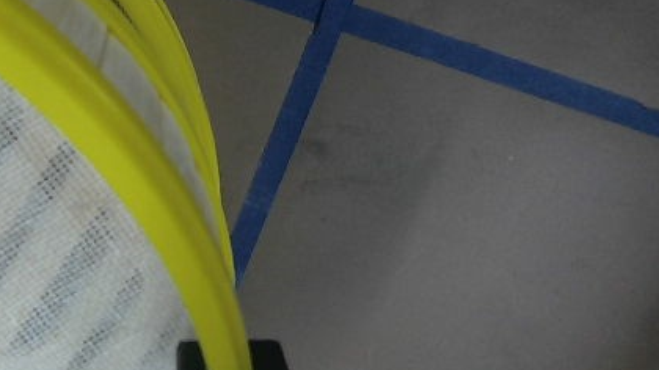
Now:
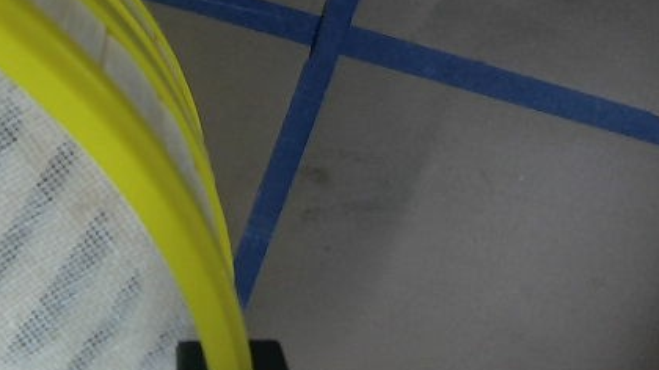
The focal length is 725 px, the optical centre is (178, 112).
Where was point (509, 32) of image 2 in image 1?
[502, 16]
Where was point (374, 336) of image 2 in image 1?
[365, 308]
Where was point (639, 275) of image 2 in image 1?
[621, 258]
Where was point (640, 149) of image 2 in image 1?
[625, 135]
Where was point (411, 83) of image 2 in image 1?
[409, 62]
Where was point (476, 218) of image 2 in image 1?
[466, 196]
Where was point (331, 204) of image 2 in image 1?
[329, 177]
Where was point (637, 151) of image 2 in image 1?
[621, 136]
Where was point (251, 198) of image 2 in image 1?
[253, 168]
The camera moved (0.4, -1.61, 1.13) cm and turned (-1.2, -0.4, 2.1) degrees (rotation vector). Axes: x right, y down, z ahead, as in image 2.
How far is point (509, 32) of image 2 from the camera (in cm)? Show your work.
Match in image 1: (502, 16)
Lens distortion: small
With the camera's turn undone = (502, 16) rotated by (1.2, 0.4, -2.1) degrees = (505, -12)
Parallax in y = -12 − 32 = -44 px
Pixels from centre = -12 − 112 = -124 px
Depth = (focal length × move down − pixels from centre × move ahead) ÷ parallax = (725 × (-1.61) − (-124) × 1.13) ÷ (-44) = (-1167.25 − (-140.12)) ÷ (-44) = -1027.13 ÷ (-44) = 23.3 cm
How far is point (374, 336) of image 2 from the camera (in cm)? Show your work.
Match in image 1: (365, 308)
Lens distortion: small
With the camera's turn undone = (365, 308) rotated by (1.2, 0.4, -2.1) degrees = (376, 285)
Parallax in y = 285 − 336 = -51 px
Pixels from centre = 285 − 112 = 173 px
Depth = (focal length × move down − pixels from centre × move ahead) ÷ parallax = (725 × (-1.61) − 173 × 1.13) ÷ (-51) = (-1167.25 − 195.49) ÷ (-51) = -1362.74 ÷ (-51) = 26.7 cm
